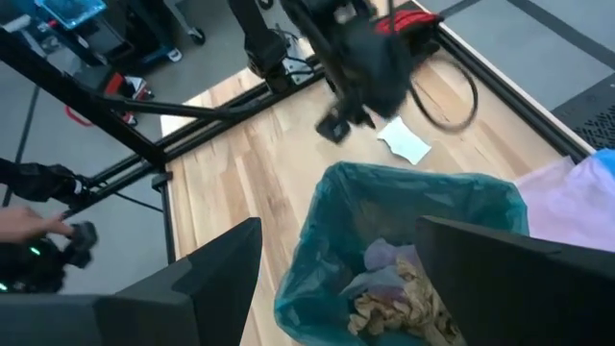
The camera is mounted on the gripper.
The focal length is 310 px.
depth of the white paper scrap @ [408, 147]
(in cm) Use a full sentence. From where the picture was taken, the white paper scrap @ [408, 147] is about 60.5 cm away.
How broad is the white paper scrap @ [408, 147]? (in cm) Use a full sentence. The width across the white paper scrap @ [408, 147] works out to 5.7 cm.
